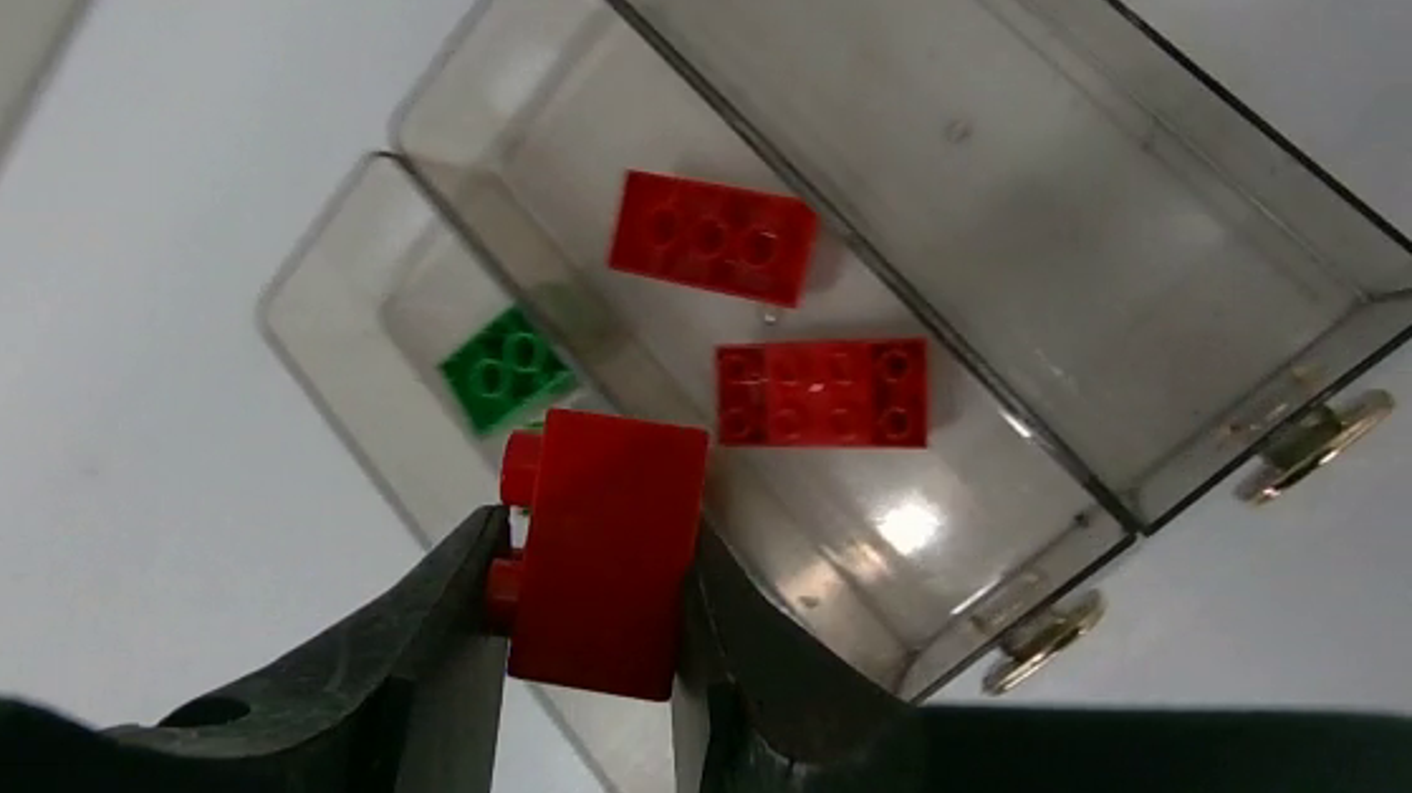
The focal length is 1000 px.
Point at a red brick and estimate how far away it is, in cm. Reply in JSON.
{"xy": [610, 546], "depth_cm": 12.5}
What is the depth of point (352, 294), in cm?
38.3
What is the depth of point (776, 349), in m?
0.298
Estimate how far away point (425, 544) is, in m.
0.379
